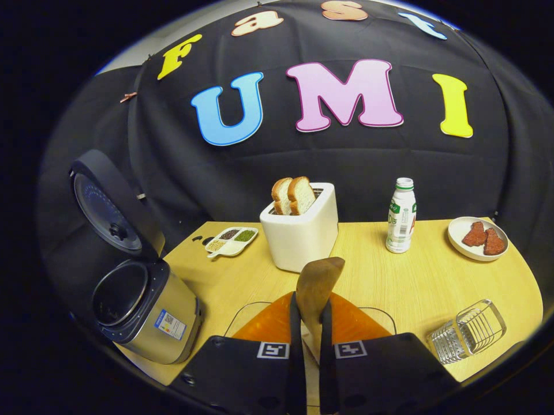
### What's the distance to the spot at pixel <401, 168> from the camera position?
500 mm.

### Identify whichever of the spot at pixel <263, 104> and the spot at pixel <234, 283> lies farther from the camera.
The spot at pixel <263, 104>.

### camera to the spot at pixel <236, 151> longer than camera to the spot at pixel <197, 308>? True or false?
True.

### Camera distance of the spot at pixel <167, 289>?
229 mm.

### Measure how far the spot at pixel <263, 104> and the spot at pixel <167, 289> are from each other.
643 mm.

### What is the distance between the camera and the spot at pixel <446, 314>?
155 mm.

